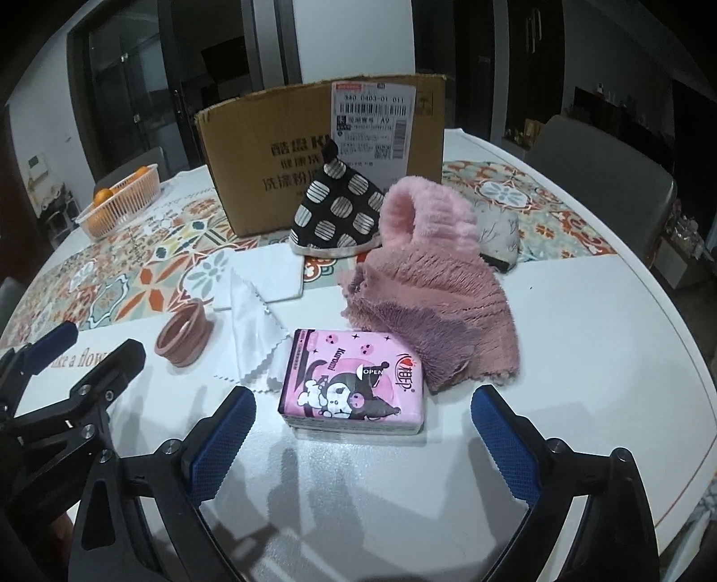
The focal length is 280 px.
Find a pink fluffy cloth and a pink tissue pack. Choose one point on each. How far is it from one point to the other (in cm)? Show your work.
Pink fluffy cloth: at (429, 293), depth ~ 15.7 cm
Pink tissue pack: at (347, 380), depth ~ 13.1 cm
Gap in the image plane ~ 6.3 cm
Depth gap = 15.7 - 13.1 = 2.6 cm
Distance = sqrt(gap in the image plane**2 + depth gap**2) = sqrt(6.3**2 + 2.6**2) = 6.8 cm
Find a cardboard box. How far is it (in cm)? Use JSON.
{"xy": [262, 140], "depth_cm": 20.3}
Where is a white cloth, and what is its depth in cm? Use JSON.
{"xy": [274, 271], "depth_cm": 22.8}
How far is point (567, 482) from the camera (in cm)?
4.7
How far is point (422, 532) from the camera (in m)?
0.100
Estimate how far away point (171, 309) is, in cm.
21.5
